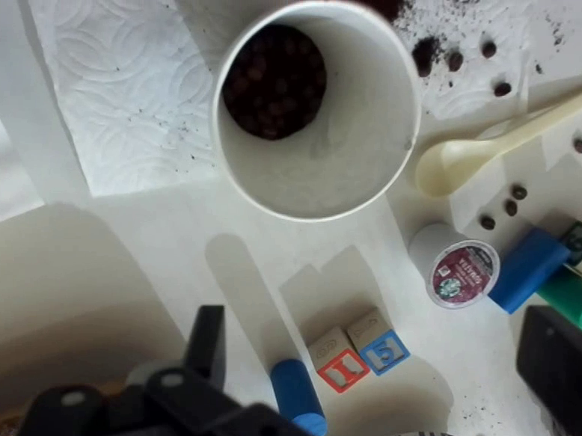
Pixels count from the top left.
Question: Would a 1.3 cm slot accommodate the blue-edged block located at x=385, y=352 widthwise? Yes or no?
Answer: no

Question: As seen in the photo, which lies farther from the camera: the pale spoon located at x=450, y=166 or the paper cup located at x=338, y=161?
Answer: pale spoon

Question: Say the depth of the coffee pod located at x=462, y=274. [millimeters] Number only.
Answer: 349

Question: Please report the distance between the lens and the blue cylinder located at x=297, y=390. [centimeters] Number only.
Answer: 38.4

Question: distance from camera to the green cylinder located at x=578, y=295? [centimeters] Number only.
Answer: 37.1

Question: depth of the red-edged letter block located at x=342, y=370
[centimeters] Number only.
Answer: 39.0

